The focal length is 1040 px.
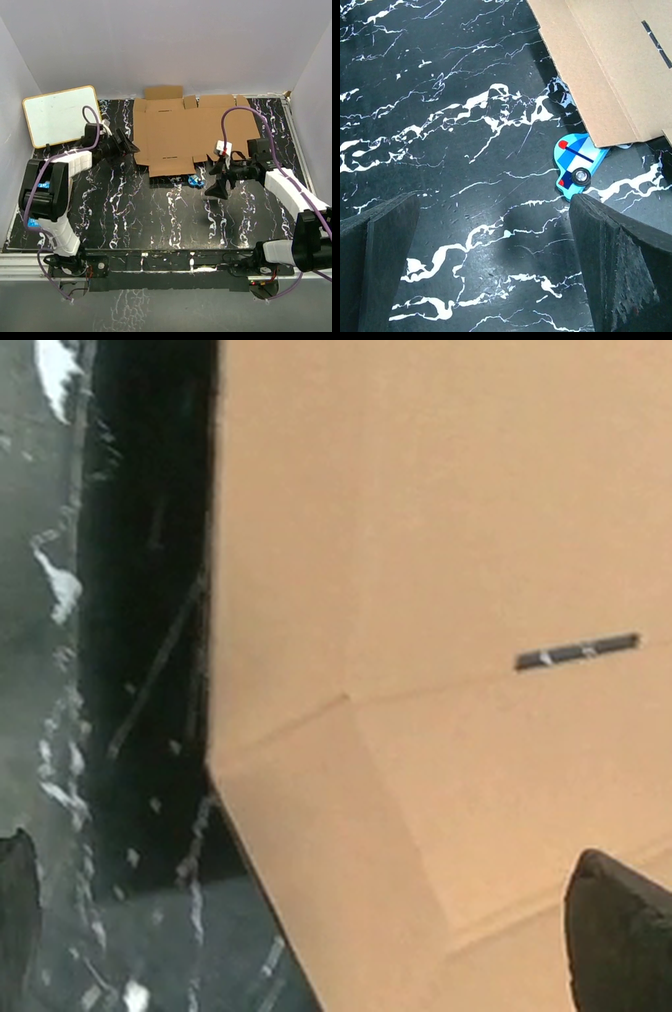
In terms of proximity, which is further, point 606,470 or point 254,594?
point 606,470

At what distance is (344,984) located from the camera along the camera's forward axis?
0.567 feet

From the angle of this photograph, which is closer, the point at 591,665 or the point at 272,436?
the point at 272,436

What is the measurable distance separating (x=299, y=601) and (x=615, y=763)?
14.4 centimetres

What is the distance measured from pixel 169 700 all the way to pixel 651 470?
0.166 m

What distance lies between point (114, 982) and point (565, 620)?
0.150 metres

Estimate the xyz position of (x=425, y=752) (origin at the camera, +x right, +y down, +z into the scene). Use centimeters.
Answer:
(2.1, 1.8, 24.1)

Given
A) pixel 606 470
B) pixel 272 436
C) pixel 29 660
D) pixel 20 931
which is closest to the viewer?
pixel 20 931

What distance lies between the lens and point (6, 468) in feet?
0.515

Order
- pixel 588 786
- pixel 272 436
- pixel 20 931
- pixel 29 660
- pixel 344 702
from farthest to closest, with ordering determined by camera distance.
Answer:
pixel 588 786
pixel 344 702
pixel 272 436
pixel 29 660
pixel 20 931

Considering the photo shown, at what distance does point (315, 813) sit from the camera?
18.8 cm

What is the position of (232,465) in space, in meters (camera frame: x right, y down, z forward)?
(-0.018, -0.036, 0.179)

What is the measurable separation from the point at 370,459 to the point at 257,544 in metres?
0.039

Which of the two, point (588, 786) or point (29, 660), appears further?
point (588, 786)

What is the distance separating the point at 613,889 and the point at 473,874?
0.133 meters

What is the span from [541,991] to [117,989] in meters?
0.115

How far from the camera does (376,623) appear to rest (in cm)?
22.2

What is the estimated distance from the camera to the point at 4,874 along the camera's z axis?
0.129 meters

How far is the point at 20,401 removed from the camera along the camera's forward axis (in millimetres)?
157

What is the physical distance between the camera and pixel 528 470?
24.9 centimetres

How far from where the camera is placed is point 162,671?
0.185 metres

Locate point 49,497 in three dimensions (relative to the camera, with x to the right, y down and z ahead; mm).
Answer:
(-45, -28, 163)

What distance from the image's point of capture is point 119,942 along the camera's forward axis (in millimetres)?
190
